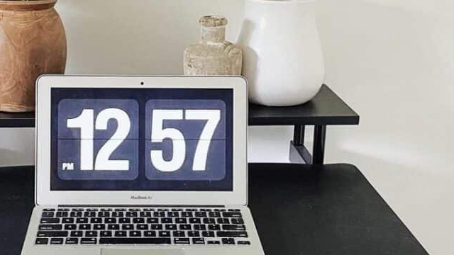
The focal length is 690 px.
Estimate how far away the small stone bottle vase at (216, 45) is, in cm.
114.6
